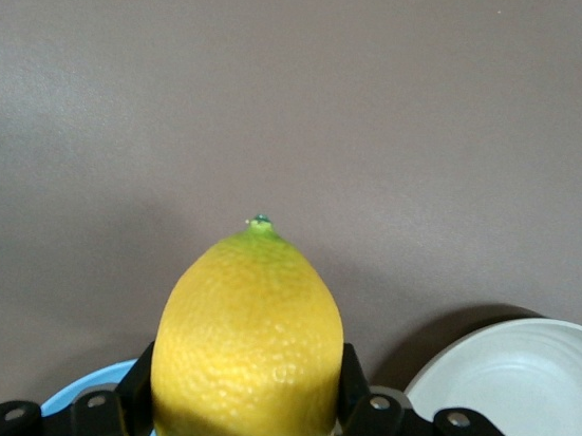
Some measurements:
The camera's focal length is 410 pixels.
Q1. Estimate the distance from the camera to the lemon. Answer in a sentence. Not visible? Then just say "unknown".
A1. I'd estimate 0.106 m.

Q2. What distance is the spot at (x=319, y=101) from the camera at? Tell me briefly.
A2. Estimated at 0.256 m.

Q3. I want to know how far the spot at (x=377, y=334) is from the camera. Tell me briefly.
A3. Maybe 0.270 m.

